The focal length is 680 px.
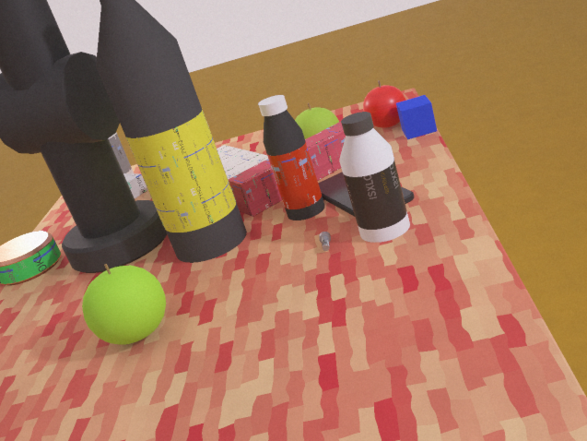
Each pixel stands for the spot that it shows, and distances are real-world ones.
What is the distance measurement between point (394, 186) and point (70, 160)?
0.380 meters

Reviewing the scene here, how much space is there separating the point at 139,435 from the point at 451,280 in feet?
0.953

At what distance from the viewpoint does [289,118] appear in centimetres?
76.7

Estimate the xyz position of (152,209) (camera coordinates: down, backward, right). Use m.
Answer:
(-0.013, -0.877, -0.179)

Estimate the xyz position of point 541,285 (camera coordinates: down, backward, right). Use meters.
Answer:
(0.158, -1.644, 0.604)

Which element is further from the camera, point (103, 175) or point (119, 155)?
point (119, 155)

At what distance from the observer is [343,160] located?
2.226 ft

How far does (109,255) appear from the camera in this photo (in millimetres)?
824

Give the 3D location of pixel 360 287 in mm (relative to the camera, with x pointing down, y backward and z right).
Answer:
(62, -633, 63)

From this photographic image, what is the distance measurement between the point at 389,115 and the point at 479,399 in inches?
22.78

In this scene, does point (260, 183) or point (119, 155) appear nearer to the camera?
point (260, 183)

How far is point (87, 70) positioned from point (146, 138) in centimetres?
13.2

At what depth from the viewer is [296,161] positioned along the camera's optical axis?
0.774 m

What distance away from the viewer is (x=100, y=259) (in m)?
0.826

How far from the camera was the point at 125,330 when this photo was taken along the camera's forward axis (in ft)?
2.070

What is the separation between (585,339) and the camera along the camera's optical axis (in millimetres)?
1431

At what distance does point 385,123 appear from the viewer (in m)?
0.981

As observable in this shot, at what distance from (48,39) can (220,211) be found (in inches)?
10.38

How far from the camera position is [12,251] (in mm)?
890

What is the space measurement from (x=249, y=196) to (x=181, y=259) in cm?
11.7
